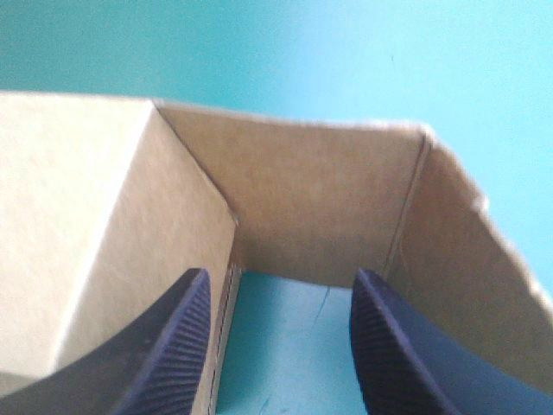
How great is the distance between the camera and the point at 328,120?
34.3 centimetres

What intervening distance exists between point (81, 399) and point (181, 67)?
0.351 meters

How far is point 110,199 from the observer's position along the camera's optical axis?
0.154 metres

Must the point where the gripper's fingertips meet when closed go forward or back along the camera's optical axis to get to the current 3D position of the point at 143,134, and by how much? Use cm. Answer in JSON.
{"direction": "forward", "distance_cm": 4.6}

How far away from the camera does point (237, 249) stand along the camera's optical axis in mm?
299

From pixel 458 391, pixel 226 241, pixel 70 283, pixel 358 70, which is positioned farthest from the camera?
pixel 358 70

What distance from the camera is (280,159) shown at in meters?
0.200

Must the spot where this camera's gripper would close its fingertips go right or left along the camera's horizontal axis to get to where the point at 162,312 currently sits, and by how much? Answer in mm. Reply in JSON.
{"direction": "left", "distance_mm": 26}

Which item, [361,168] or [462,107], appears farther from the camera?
[462,107]

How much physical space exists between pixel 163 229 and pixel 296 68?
0.220 m

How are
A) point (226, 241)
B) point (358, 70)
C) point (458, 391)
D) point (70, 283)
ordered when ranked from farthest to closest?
point (358, 70) → point (226, 241) → point (70, 283) → point (458, 391)

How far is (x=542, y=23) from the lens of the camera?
335 millimetres

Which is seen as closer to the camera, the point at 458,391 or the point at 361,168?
the point at 458,391

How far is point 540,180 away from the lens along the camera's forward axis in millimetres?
306

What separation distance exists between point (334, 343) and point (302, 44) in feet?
0.790

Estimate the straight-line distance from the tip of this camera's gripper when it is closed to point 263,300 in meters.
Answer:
0.198

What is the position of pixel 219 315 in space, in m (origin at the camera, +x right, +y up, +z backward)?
(-0.040, -0.091, -0.304)

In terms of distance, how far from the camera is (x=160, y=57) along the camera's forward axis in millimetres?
386

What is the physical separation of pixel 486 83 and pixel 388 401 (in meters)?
0.305

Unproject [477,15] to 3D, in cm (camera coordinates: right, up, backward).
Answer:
(16.2, 13.7, -34.5)

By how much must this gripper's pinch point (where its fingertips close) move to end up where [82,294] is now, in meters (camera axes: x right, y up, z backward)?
(-0.065, -0.003, -0.020)

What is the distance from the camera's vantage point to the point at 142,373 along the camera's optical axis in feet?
0.229

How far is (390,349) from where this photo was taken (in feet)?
0.286

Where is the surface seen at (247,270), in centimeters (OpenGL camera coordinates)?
(-2.1, -6.3, -32.2)

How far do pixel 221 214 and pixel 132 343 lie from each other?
0.166 metres

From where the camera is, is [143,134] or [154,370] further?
[143,134]

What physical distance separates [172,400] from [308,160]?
0.128 meters
